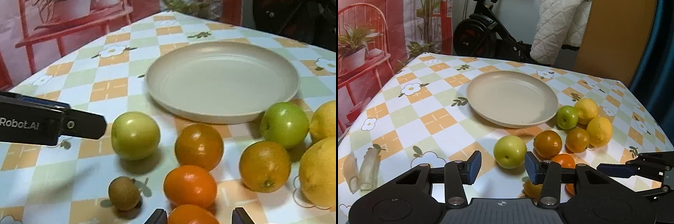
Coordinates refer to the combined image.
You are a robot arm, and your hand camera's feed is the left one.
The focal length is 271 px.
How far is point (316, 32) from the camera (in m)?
1.105
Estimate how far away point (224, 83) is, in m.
0.349
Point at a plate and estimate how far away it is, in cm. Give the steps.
Pixel: (223, 79)
Edges: (144, 82), (300, 82)
Apparent span = 300 − 144 = 156 px
Real span ≈ 19.4 cm
Distance from the camera = focal length × real span / apparent span = 271 × 19.4 / 156 = 33.7 cm
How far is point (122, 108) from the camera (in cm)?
33.0
